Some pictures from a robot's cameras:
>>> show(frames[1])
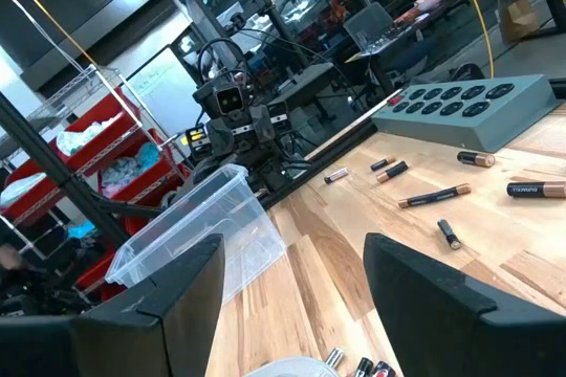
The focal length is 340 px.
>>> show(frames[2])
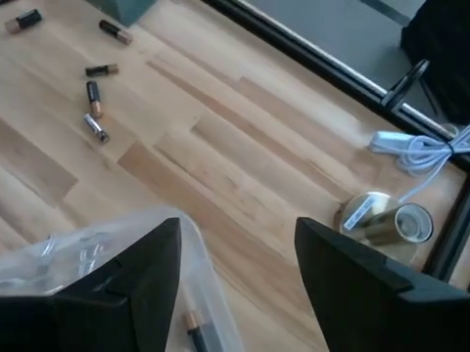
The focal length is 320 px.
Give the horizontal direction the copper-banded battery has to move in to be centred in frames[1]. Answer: left
